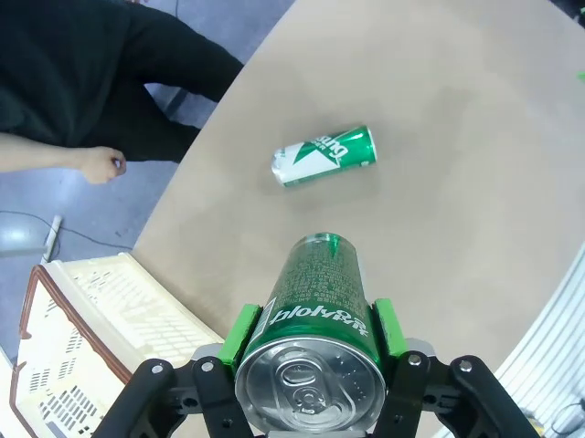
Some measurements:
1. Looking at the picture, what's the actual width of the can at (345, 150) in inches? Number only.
2
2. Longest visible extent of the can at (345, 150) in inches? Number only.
5
